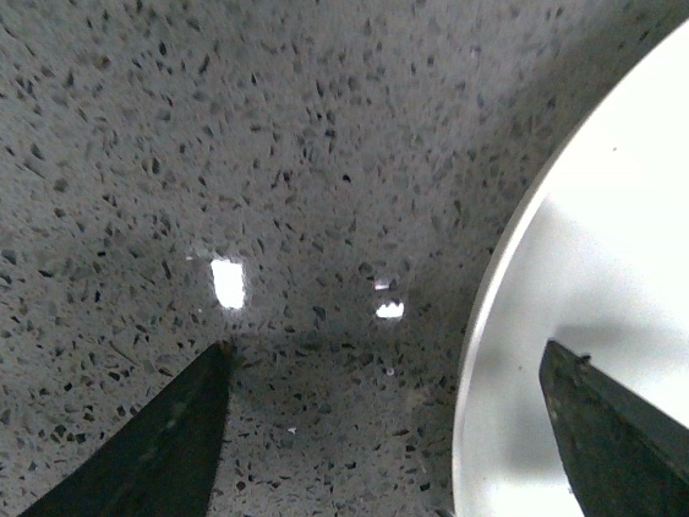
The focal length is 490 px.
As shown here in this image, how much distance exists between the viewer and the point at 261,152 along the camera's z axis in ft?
0.31

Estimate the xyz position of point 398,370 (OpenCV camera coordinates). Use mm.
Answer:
(11, 24, 105)

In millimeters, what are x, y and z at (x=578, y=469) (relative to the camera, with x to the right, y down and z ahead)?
(43, 39, 90)

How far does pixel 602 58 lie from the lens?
3.95 inches

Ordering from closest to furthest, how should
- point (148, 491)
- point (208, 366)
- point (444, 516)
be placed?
point (148, 491)
point (208, 366)
point (444, 516)

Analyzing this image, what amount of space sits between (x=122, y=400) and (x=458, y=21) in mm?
101

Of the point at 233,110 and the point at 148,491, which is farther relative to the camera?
the point at 233,110

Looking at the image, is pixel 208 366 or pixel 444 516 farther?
pixel 444 516

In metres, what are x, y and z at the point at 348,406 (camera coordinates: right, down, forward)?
(0.001, 0.032, 0.104)

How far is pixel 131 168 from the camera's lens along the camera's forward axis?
9.3 centimetres

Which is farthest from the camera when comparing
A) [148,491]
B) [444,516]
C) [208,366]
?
[444,516]

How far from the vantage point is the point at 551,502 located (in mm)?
110

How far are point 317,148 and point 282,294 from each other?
0.03m

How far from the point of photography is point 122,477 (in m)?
0.06

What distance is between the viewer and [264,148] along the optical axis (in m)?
0.10

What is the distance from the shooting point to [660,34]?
101mm

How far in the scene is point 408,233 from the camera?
0.330 feet

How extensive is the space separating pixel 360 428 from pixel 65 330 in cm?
6.4

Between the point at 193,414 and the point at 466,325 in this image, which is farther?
the point at 466,325

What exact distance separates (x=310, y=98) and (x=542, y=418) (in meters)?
0.08

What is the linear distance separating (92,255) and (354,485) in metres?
0.07

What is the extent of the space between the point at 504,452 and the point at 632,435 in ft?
0.12

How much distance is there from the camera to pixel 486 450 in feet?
0.34
